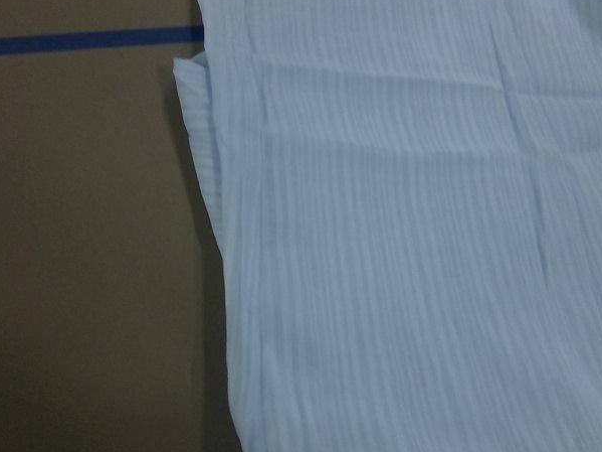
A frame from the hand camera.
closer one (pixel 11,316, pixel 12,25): pixel 11,316
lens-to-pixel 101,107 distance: 22 cm
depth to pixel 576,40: 28 cm
